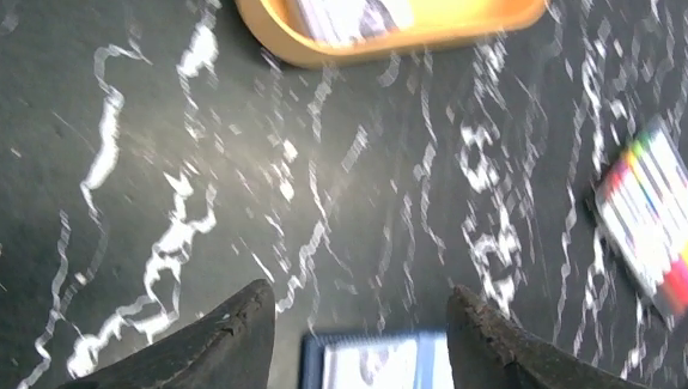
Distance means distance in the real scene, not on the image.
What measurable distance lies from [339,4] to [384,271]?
0.15 meters

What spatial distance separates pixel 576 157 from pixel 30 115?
350 mm

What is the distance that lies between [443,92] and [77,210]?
8.74 inches

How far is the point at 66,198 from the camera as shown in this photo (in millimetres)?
248

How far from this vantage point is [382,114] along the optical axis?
1.043ft

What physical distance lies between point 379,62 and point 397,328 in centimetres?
16.4

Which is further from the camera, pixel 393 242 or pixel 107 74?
pixel 393 242

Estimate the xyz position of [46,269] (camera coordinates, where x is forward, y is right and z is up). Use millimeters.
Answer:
(243, -138, -35)

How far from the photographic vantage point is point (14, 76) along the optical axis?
241mm

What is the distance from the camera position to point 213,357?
0.297ft

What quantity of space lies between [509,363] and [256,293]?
7.0 cm

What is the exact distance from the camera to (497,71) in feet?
1.17

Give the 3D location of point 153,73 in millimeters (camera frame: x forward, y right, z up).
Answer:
(265, -94, 59)

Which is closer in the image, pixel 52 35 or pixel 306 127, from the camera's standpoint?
pixel 52 35

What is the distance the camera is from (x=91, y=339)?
25.0cm

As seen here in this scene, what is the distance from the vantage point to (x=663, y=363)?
43.3cm

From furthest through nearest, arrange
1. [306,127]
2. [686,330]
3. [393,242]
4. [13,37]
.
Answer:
[686,330] > [393,242] > [306,127] > [13,37]

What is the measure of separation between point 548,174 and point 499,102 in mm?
67

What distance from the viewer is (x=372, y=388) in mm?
299

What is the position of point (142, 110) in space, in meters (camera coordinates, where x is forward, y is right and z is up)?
(0.262, -0.099, 0.041)

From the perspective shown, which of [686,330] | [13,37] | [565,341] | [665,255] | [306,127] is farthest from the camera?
[686,330]

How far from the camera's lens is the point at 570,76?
38.4cm

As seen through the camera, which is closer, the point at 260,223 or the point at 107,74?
the point at 107,74
